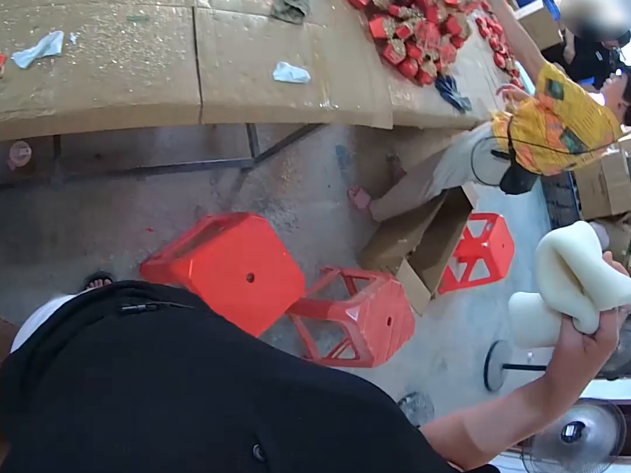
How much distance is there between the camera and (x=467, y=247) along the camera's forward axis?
2139 millimetres

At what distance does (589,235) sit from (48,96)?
806 millimetres

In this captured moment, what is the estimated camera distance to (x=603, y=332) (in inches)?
9.38

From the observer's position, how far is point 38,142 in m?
0.95

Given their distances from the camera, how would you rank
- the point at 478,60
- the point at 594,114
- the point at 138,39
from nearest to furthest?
the point at 138,39, the point at 594,114, the point at 478,60

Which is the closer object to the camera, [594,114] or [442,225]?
[594,114]

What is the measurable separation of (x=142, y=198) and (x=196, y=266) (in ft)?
1.71

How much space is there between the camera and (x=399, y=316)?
1284 mm

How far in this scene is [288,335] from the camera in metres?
1.45

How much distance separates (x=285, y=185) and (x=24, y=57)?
3.991 feet

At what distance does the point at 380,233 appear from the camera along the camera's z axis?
1769 mm

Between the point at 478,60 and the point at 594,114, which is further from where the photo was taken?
the point at 478,60

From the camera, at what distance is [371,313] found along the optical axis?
120.1 cm

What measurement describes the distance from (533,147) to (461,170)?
308 mm

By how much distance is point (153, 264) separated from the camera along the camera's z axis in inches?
47.48

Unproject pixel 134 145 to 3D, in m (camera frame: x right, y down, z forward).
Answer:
(-0.681, -0.330, 1.193)

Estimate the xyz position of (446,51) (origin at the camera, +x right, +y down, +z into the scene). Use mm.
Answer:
(471, -647, 1088)

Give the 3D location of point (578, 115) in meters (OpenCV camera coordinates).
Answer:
(0.835, -0.361, 0.861)

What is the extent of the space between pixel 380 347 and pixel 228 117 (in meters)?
0.91

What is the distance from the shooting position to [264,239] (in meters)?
1.02

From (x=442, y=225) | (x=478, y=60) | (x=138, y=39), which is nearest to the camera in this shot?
(x=138, y=39)

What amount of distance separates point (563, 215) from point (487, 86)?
2695 millimetres
